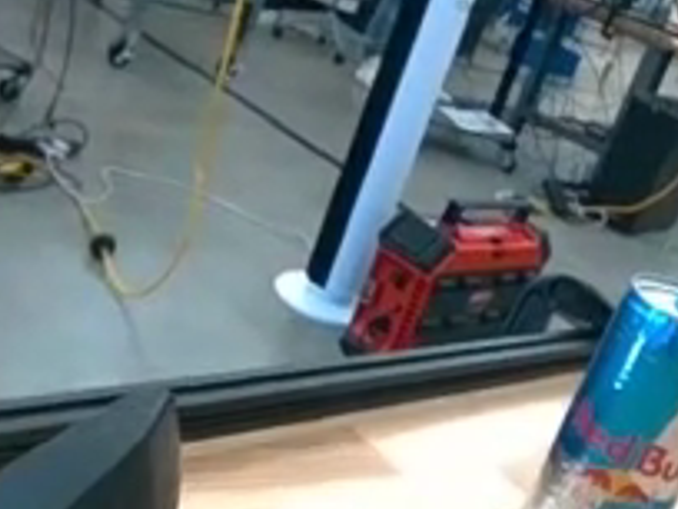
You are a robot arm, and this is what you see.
Operator: Measure the straight-line distance from the surface at (337, 48) to the blue can at pixel (623, 460). In feet, please. Write numbers in words.
Robot: sixteen feet
Operator: Measure the straight-line distance from the surface at (324, 191) to the surface at (310, 254). In feet, please. Write numbers in words.
Robot: two feet
Operator: Measure the straight-line distance from the surface at (314, 68) to the surface at (483, 184). In feet, please. Write numbers in words.
Robot: four feet
Operator: Measure the straight-line distance from the surface at (623, 237) to the surface at (124, 181). In feet, please. Write numbers in words.
Robot: seven feet
Operator: farther from camera: the blue can at pixel (623, 460) or the surface at (124, 181)?
Robot: the surface at (124, 181)
